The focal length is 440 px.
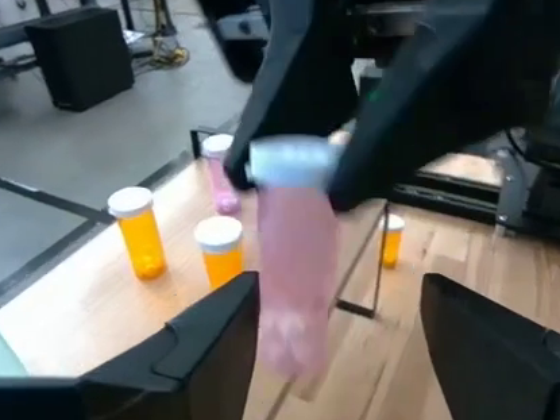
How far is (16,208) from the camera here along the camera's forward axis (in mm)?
2203

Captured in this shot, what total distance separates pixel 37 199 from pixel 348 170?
248.4 cm

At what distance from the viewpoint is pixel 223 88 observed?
3.348 meters

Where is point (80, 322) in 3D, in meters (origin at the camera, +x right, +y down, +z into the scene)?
(-0.127, 0.072, 0.285)

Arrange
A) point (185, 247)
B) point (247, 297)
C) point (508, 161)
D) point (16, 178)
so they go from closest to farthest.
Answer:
point (247, 297)
point (185, 247)
point (508, 161)
point (16, 178)

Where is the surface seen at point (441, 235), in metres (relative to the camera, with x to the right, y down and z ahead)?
(0.212, 0.033, 0.556)

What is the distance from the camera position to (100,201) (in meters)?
2.213

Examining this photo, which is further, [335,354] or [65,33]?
[65,33]

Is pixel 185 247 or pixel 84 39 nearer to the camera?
pixel 185 247

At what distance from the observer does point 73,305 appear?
29.6 centimetres

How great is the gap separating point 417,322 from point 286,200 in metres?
0.380

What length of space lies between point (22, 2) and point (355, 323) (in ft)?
13.389

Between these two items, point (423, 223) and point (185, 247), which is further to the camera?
point (423, 223)

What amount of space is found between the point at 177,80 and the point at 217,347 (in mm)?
3721

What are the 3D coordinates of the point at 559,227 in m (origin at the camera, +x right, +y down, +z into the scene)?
(0.349, 0.022, 0.520)

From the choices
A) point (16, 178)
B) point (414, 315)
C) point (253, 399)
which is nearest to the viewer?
point (253, 399)

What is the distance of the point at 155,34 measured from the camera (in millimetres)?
4030

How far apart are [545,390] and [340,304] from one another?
1.386 feet

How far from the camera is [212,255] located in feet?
0.839

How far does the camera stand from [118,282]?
1.022ft

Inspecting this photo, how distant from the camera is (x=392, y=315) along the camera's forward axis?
0.457 meters

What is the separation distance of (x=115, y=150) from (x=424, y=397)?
256.5cm

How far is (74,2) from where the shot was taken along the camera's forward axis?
11.633 ft
